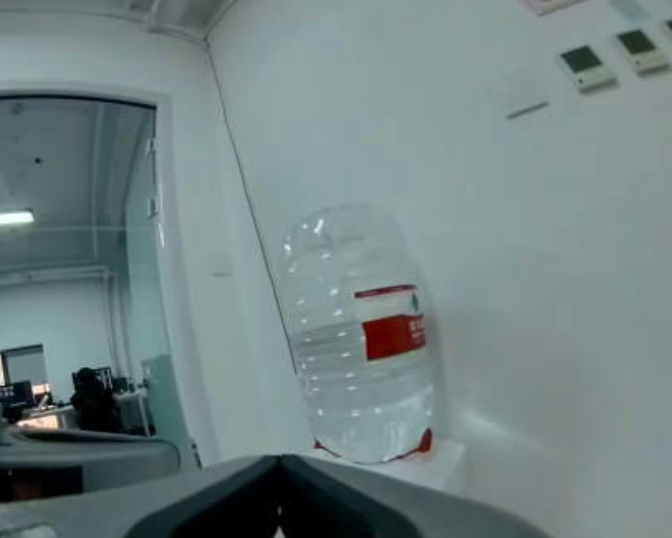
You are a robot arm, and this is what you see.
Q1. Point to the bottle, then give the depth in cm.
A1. (366, 341), 35.7 cm

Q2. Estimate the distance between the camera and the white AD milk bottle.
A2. Not found

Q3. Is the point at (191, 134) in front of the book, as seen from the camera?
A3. Not found

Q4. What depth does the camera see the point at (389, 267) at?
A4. 41.1 cm

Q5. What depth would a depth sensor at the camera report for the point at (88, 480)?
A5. 4.4 cm

